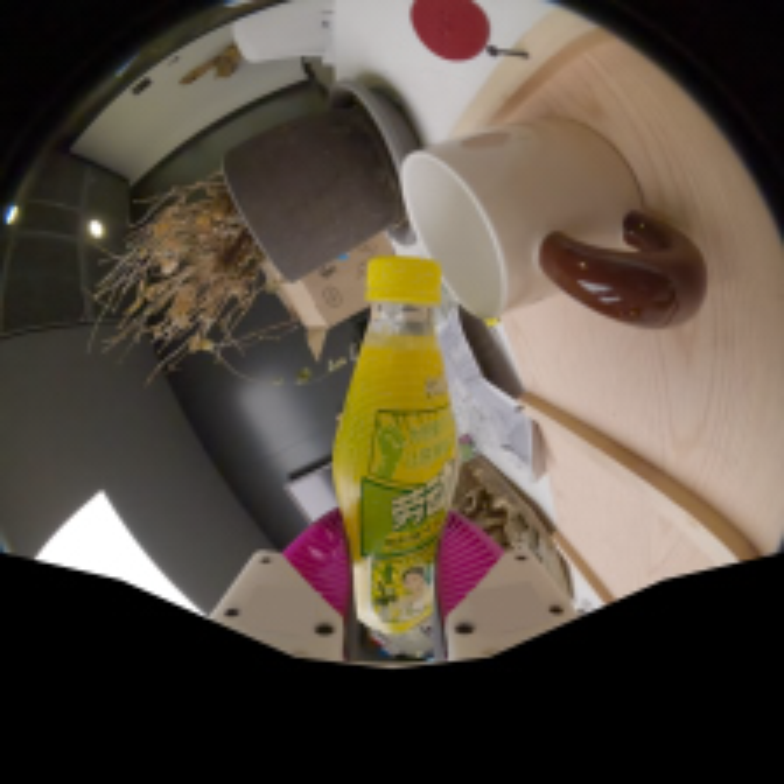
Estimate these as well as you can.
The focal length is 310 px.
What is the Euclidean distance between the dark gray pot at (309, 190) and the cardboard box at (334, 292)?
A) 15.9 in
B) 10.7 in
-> A
